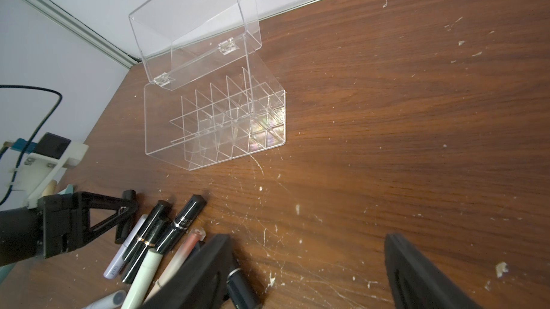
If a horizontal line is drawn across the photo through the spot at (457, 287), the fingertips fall above it.
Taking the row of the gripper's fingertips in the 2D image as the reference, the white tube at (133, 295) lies below it.
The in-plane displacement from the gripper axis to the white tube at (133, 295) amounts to 205 millimeters left and 195 millimeters down.
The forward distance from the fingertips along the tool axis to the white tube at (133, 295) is 72 millimeters.
